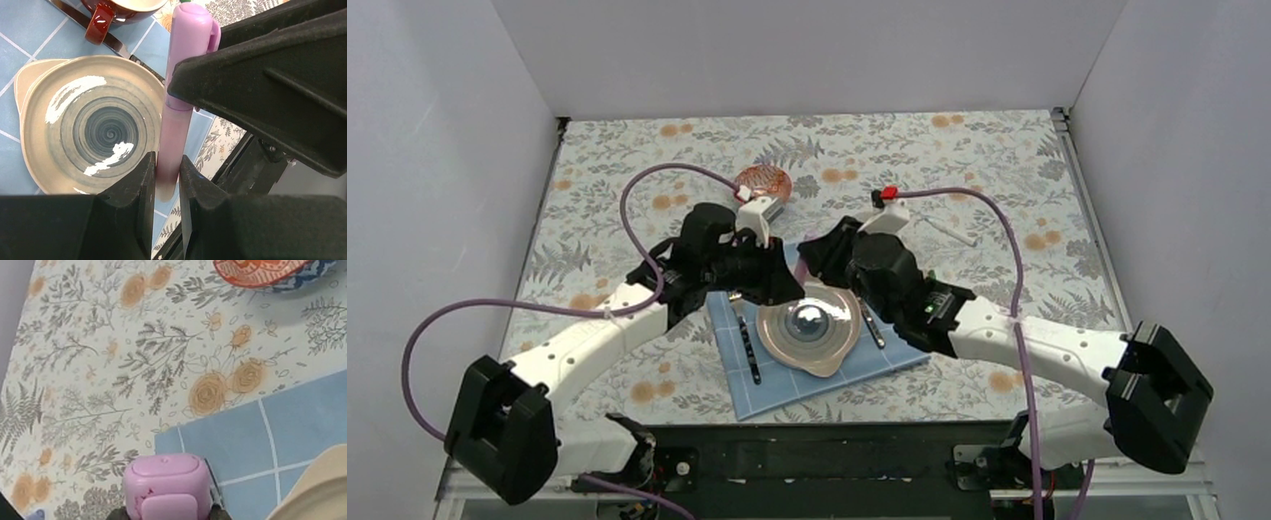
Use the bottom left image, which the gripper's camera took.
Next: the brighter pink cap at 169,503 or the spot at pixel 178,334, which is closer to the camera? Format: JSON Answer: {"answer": "brighter pink cap at 169,503"}
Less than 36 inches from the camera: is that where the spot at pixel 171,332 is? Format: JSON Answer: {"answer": true}
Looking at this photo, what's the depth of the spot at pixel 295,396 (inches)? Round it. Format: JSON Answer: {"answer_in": 14}
